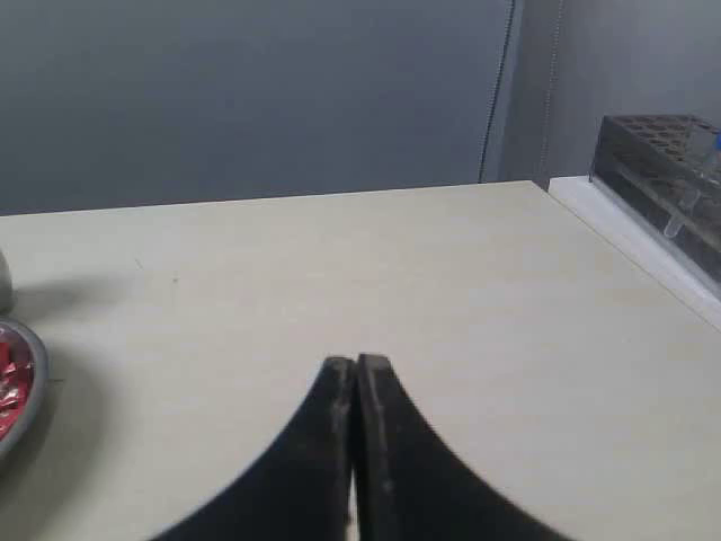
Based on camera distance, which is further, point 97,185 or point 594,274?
point 97,185

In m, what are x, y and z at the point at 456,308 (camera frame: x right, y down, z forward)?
(0.086, 0.054, 0.486)

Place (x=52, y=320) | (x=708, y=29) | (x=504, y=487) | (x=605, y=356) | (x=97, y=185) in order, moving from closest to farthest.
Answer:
(x=504, y=487) → (x=605, y=356) → (x=52, y=320) → (x=708, y=29) → (x=97, y=185)

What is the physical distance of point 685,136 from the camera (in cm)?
60.9

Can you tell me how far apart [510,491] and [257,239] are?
1.198ft

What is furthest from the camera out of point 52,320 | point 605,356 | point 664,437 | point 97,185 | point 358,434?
point 97,185

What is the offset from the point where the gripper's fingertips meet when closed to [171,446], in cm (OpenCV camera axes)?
(-11.7, 9.4, 23.2)

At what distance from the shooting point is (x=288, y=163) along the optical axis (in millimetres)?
967

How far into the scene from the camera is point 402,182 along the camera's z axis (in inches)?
40.62

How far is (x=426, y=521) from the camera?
6.2 cm

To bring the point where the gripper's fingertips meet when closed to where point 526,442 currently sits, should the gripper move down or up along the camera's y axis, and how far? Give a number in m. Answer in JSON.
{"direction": "down", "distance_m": 0.093}

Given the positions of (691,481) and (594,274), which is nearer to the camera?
(691,481)

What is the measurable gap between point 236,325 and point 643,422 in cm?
31.0

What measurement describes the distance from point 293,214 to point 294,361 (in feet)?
0.849

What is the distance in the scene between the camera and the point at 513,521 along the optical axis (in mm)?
62

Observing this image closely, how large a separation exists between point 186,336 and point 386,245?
0.229m

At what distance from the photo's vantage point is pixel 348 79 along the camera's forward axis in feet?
3.031

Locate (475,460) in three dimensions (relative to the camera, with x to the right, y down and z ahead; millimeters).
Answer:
(72, 132, 345)

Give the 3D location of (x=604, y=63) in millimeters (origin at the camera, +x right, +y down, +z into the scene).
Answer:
(364, -271, 830)

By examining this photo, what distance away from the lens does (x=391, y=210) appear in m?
0.659

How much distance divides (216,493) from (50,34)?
2.466 feet

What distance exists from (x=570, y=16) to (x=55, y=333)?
0.848 meters

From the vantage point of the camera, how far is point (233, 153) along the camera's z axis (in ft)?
3.076

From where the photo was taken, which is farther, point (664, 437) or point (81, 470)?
point (664, 437)

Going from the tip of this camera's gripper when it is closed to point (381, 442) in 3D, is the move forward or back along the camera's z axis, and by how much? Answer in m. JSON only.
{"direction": "back", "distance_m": 0.038}

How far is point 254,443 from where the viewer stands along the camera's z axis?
355mm

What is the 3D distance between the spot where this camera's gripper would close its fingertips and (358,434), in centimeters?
2.7
